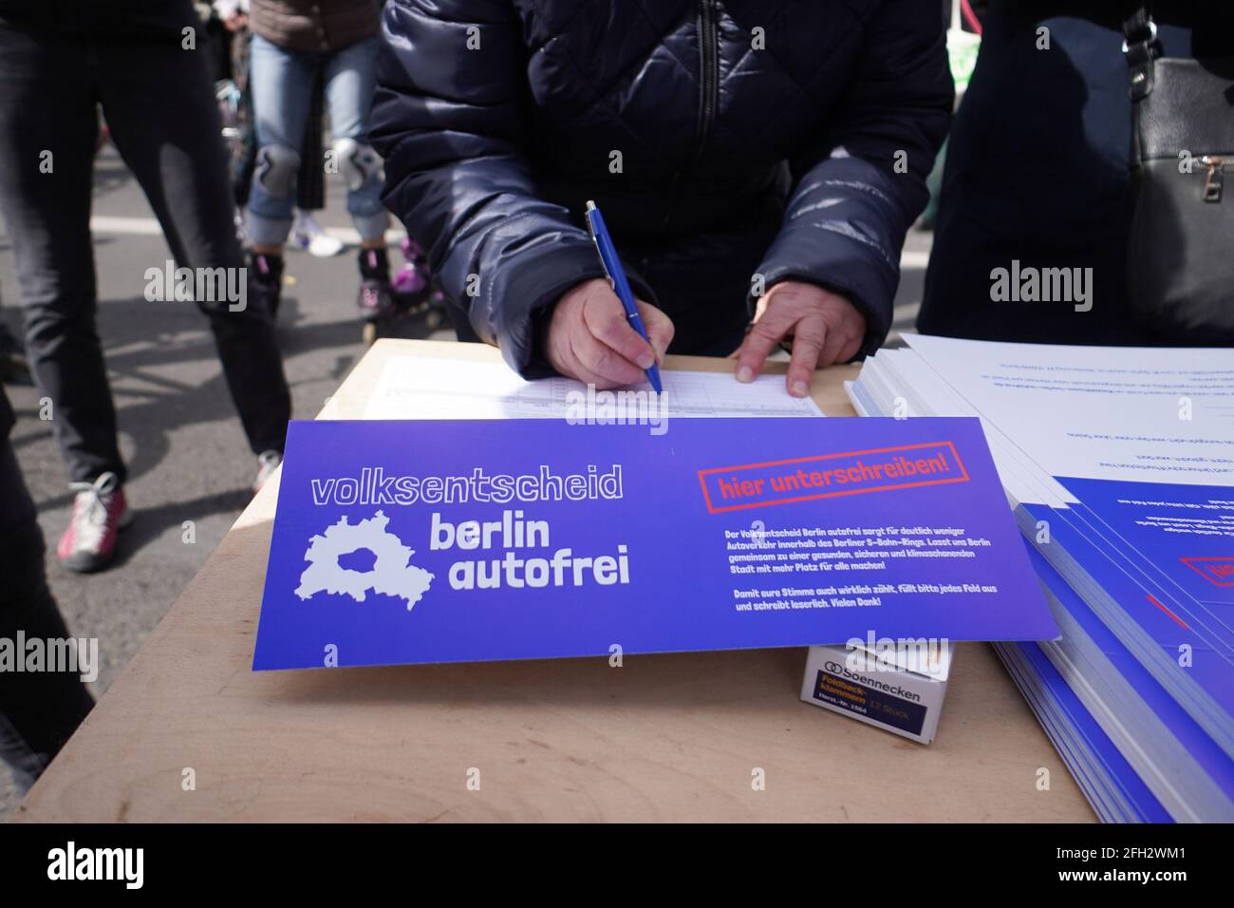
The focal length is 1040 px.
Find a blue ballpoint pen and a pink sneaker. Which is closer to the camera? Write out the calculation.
Blue ballpoint pen: at (620, 280), depth ≈ 69.9 cm
Pink sneaker: at (94, 524), depth ≈ 163.1 cm
Depths: 69.9 < 163.1
Closer to the camera: blue ballpoint pen
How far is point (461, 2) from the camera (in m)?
0.803
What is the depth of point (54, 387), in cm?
155.4
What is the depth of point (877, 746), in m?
0.491
